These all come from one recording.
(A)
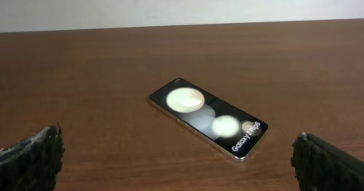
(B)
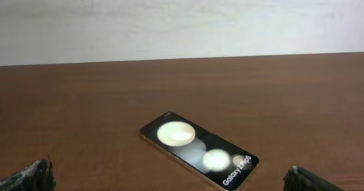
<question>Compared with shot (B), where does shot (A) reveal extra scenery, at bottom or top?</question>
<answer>bottom</answer>
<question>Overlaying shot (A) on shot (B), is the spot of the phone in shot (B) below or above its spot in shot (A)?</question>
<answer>below</answer>
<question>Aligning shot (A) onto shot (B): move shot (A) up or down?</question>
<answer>down</answer>
